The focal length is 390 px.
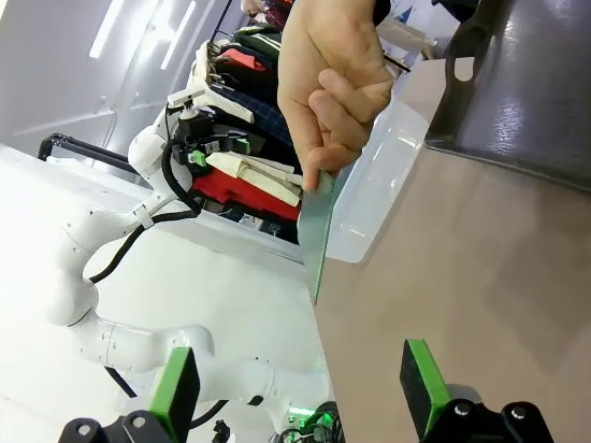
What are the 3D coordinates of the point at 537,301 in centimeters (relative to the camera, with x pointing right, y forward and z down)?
(22.5, 30.6, 7.1)

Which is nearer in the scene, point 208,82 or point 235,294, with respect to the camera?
point 208,82

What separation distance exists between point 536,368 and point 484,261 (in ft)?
0.497

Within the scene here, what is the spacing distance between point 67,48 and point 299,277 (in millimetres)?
2302

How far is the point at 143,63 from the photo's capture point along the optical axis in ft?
13.026

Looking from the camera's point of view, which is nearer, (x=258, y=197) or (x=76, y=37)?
(x=258, y=197)

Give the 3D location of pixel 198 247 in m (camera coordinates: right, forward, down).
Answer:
(-0.489, 1.910, 0.130)

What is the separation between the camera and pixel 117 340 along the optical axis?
0.784m

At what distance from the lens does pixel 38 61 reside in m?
1.979

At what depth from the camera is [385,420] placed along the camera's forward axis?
44.5 cm

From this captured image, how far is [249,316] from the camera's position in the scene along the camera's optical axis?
78.66 inches

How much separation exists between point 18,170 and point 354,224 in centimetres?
180.1

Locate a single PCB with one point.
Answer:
(317, 243)

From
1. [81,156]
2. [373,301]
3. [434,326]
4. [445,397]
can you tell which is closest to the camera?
[445,397]

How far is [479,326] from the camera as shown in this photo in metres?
0.367

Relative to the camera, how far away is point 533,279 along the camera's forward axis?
1.058 ft

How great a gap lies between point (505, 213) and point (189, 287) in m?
1.750

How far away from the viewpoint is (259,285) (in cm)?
199.5
